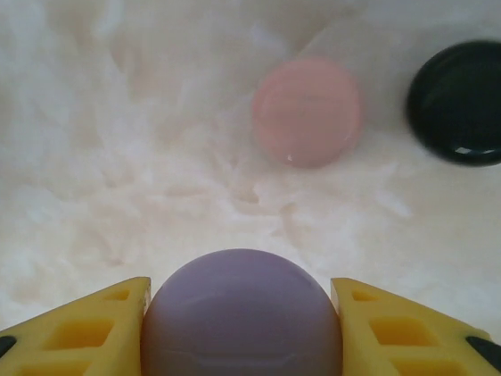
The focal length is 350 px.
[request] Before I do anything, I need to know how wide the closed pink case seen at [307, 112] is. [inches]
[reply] around 1.8 inches
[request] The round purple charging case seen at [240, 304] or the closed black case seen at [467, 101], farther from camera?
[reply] the closed black case
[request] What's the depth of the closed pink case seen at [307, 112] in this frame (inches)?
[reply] around 5.8 inches
